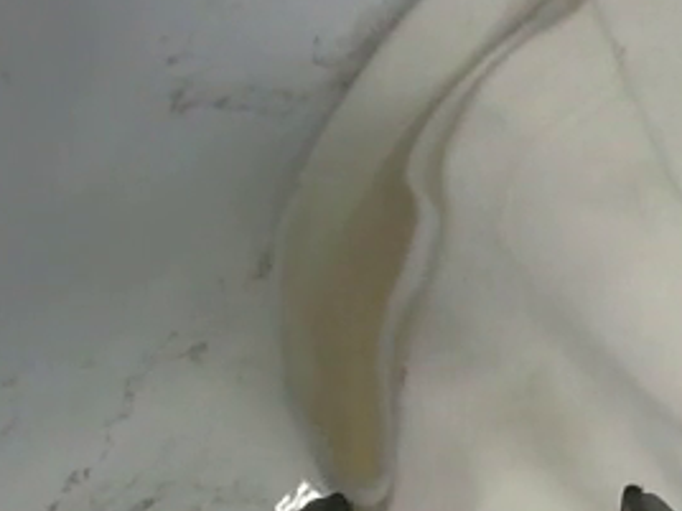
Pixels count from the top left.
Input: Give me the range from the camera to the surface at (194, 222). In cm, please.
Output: 16.9 cm
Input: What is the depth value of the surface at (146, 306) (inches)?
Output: 6.6 in
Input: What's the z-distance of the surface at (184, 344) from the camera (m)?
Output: 0.173 m
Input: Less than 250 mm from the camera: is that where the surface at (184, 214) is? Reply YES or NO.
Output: YES
